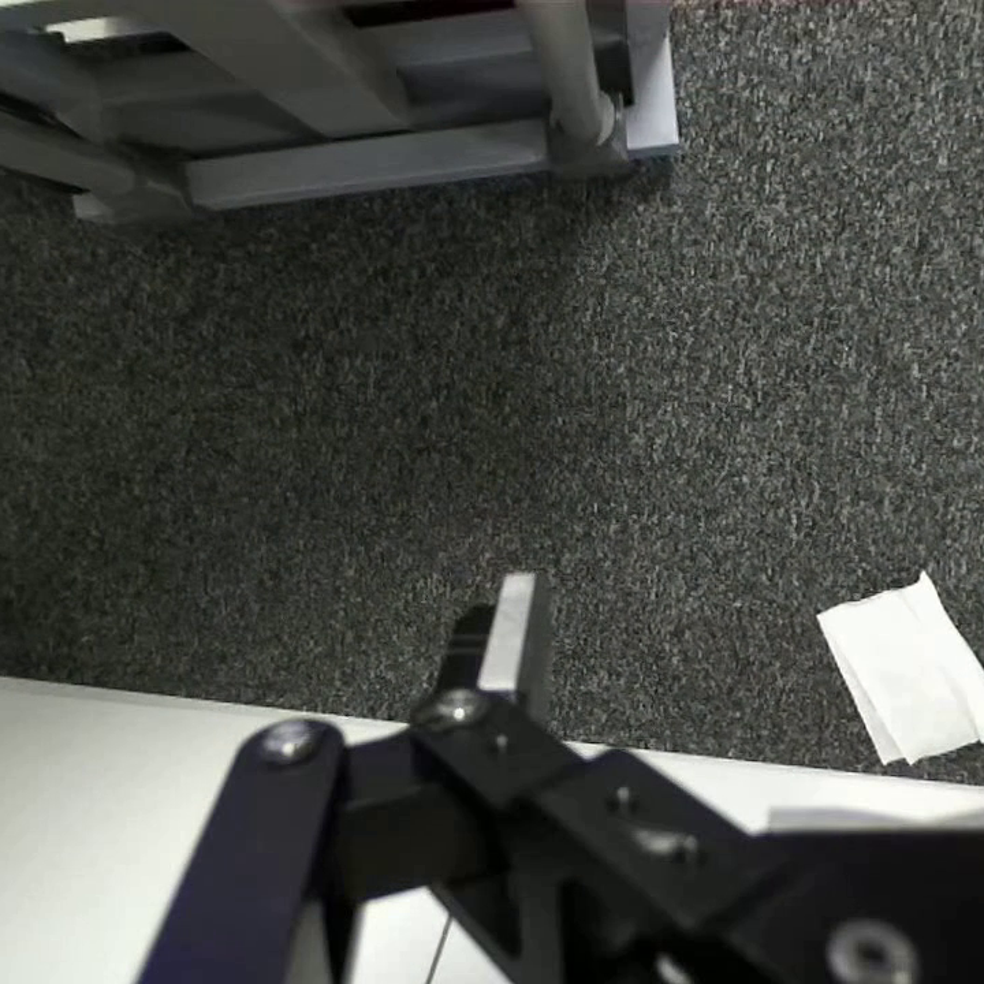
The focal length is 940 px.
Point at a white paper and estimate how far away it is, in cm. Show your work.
Location: (923, 692)
Opposite edges: (877, 594), (951, 750)
Apparent span = sqrt((951 - 877)^2 + (750 - 594)^2) = 173 px
Actual span: about 19.4 cm
Depth = focal length * actual span / apparent span = 940 * 19.4 / 173 = 105.4 cm
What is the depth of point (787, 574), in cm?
104.7
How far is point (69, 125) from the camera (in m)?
0.810
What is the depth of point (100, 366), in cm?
103.9
